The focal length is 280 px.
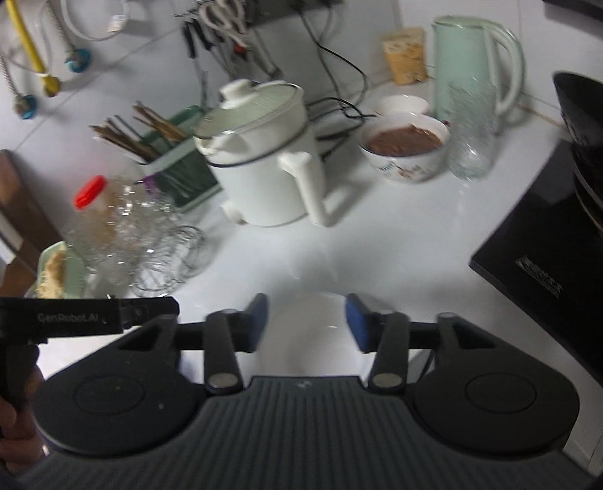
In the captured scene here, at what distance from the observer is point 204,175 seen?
0.545 meters

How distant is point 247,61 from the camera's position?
1.503 ft

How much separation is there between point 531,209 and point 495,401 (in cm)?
40.7

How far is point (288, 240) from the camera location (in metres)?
0.422

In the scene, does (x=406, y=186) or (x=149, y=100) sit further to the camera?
(x=149, y=100)

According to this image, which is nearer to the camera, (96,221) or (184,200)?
(96,221)

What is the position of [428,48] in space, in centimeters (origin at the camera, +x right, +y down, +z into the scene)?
(38.1, -56.4, 66.4)

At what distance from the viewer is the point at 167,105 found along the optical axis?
1.684ft

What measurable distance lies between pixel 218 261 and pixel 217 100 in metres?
0.351

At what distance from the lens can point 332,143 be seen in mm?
581

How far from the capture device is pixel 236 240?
453 mm

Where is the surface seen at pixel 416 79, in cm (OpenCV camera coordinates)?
(34.7, -47.3, 72.6)

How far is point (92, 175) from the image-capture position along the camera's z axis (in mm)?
489

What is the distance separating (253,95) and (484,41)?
41.2cm

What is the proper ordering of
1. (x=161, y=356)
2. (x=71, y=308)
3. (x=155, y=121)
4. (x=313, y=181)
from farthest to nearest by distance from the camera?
(x=155, y=121), (x=313, y=181), (x=71, y=308), (x=161, y=356)

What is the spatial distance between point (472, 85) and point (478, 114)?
4.6 cm

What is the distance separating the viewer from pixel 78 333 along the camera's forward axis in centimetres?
9.8

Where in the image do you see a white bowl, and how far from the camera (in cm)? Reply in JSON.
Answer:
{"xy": [313, 339], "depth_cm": 30.3}
